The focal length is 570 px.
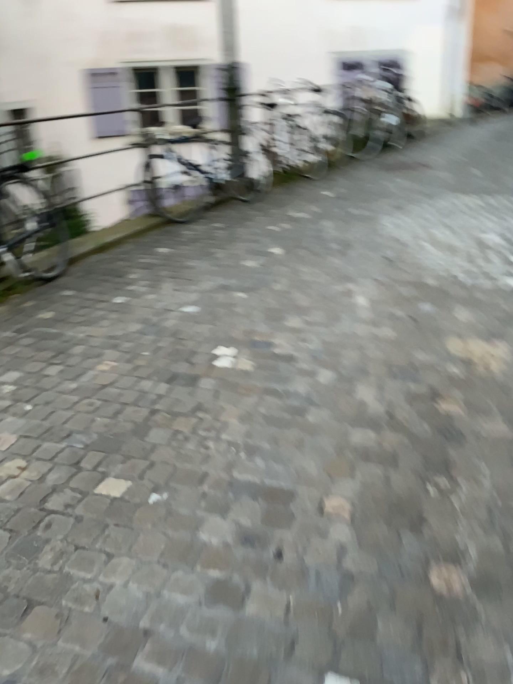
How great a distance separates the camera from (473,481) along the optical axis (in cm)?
181

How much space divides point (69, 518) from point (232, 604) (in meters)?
0.60

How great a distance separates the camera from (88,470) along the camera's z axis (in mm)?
1937

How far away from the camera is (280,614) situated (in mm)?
1386

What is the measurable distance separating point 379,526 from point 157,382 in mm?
1206

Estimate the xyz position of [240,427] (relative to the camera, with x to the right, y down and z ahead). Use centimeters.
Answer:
(-6, 35, 215)

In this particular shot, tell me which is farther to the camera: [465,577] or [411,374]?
[411,374]

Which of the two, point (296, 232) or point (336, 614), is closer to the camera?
point (336, 614)

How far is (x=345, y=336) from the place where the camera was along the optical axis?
9.25 ft

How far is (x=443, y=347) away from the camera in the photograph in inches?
105

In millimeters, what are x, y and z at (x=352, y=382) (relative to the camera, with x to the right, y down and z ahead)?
(413, 202, 2420)

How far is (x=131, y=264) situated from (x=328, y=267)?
1458mm

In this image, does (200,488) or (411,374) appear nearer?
(200,488)

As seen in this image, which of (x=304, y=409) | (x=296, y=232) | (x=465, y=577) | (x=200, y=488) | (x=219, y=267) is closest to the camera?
(x=465, y=577)

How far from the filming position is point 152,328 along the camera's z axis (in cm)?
305

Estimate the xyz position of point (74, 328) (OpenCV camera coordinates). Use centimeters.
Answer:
(-98, -3, 310)

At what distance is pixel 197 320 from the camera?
3.12m

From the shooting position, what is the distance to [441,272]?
358 cm

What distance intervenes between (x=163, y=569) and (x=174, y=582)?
0.19 ft

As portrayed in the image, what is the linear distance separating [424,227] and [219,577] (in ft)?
12.1

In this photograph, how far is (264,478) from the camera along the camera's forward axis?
6.15ft

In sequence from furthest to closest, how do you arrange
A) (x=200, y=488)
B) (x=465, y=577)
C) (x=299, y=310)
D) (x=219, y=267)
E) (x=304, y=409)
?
(x=219, y=267)
(x=299, y=310)
(x=304, y=409)
(x=200, y=488)
(x=465, y=577)

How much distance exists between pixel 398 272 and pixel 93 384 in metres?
2.07
